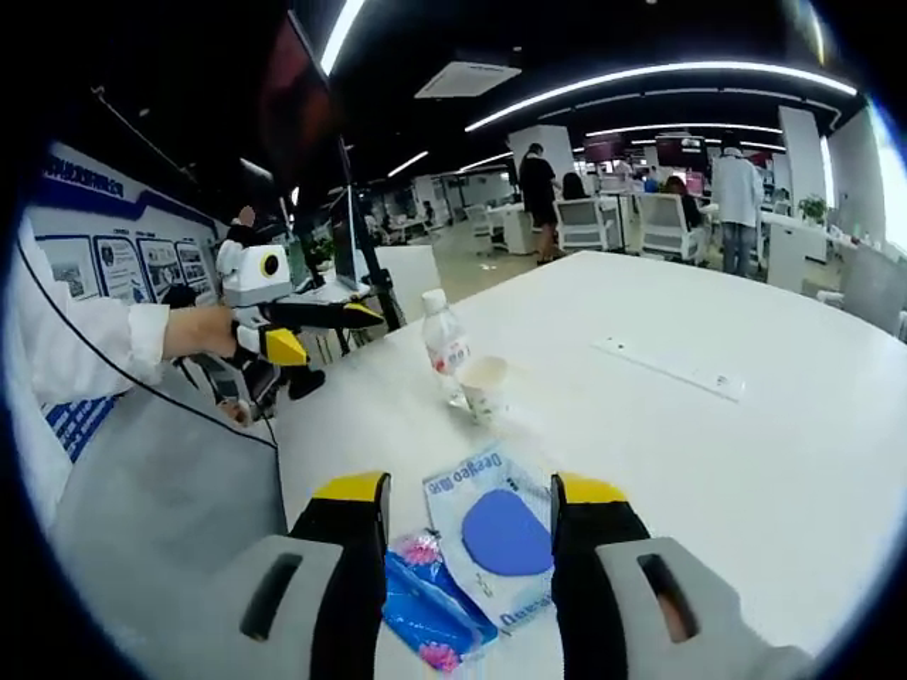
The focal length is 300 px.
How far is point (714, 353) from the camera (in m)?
0.386
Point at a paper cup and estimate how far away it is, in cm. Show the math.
Position in the image: (479, 376)
Edges: (481, 357), (481, 422)
Size in pixels = 422 - 357 = 65 px
Actual size: about 8.8 cm
Depth = focal length * actual size / size in pixels = 300 * 8.8 / 65 = 40.6 cm
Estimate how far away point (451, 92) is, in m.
2.670
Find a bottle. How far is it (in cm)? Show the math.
Position in the image: (442, 332)
Edges: (428, 354), (467, 341)
Size in pixels = sqrt((467 - 428)^2 + (354 - 341)^2) = 41 px
Actual size: about 5.7 cm
Depth = focal length * actual size / size in pixels = 300 * 5.7 / 41 = 41.7 cm
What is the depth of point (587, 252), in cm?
108.3
